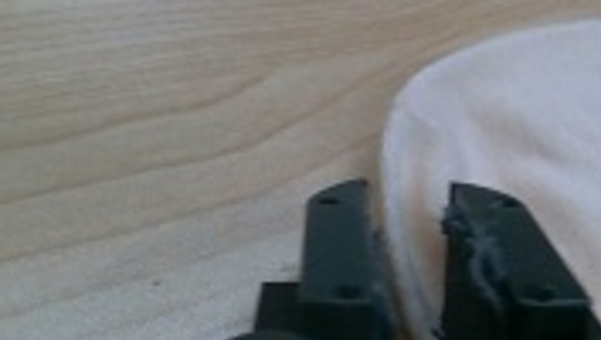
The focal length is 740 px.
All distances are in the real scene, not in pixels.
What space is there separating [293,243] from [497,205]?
3.5 centimetres

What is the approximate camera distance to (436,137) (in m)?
0.114

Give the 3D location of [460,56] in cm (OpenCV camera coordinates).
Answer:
(2.8, -2.0, 13.0)

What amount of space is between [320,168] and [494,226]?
41 mm

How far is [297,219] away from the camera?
11.5 centimetres

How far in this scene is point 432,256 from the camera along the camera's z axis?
0.332 ft

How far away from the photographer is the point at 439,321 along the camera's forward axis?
0.095m

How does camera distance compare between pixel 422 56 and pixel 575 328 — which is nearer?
pixel 575 328

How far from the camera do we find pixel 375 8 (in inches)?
5.66

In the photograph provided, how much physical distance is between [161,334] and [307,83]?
5.2 cm

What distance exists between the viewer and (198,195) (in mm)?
114

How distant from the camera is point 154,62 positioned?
12.6cm

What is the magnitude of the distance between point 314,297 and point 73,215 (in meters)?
0.050

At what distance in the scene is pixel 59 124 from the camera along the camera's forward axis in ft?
0.380

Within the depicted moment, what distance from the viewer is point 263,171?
0.118 meters

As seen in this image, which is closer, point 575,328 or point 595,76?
point 575,328

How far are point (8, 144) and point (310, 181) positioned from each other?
0.151 ft

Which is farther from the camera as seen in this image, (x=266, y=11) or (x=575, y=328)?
(x=266, y=11)

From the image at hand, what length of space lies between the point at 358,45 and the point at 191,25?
30 millimetres

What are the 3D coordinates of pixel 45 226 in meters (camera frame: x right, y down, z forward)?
(-0.036, 0.008, 0.106)

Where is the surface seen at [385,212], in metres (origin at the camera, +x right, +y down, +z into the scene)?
(0.012, 0.006, 0.104)
